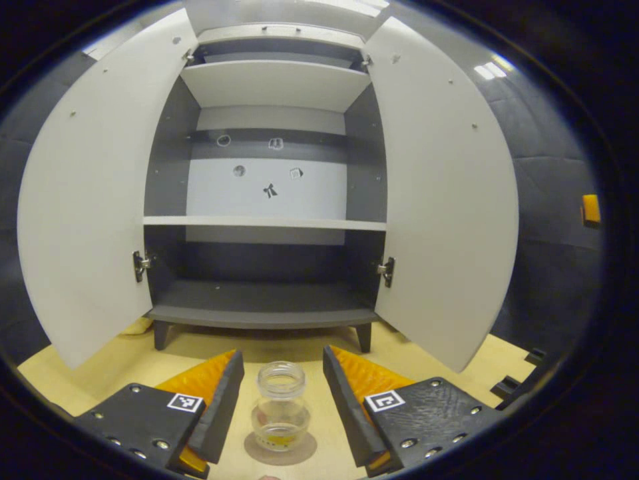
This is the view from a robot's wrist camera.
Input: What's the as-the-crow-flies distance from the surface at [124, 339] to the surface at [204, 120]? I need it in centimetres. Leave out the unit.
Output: 81.6
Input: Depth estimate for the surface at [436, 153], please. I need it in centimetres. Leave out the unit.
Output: 26.1
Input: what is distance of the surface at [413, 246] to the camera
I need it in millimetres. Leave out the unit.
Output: 337
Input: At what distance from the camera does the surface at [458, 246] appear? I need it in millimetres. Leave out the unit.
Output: 236
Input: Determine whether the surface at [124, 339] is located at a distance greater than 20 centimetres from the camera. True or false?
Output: true
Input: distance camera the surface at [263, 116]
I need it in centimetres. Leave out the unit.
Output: 58.5
